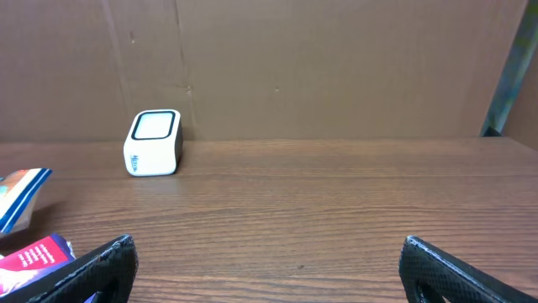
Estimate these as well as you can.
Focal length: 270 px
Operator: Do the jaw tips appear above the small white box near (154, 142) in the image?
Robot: no
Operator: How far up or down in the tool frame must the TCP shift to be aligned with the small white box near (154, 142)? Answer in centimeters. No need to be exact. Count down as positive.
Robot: 12
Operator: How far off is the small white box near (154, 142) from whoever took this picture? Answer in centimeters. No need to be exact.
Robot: 48
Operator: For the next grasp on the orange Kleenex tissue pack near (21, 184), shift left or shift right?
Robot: left
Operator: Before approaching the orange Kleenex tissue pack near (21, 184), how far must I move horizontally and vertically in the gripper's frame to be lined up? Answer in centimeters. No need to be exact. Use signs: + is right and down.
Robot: (-30, 10)
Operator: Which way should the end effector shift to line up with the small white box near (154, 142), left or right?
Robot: left
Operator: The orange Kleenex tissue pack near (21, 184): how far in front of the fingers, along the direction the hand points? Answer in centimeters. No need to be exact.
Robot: 21
